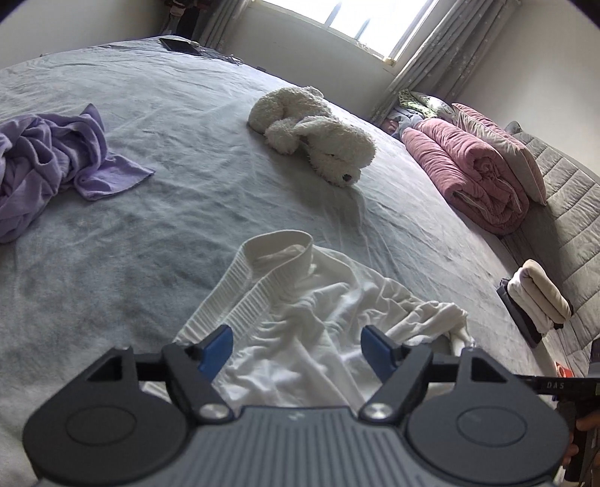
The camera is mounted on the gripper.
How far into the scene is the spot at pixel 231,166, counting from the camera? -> 37.0cm
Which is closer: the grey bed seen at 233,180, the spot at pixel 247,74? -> The grey bed seen at 233,180
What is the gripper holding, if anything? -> Nothing; its jaws are open.
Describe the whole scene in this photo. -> A large bed with a grey sheet fills most of the view, with a white garment near the gripper, a purple cloth to the left and a white plush toy farther back. Folded pink bedding and a small stack of folded cloths lie along the right side, near a grey quilted headboard. A bright window with grey curtains is in the background.
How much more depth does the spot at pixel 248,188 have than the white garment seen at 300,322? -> 11.8cm
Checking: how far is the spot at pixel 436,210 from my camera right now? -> 77.6cm
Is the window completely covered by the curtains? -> No, it is uncovered.
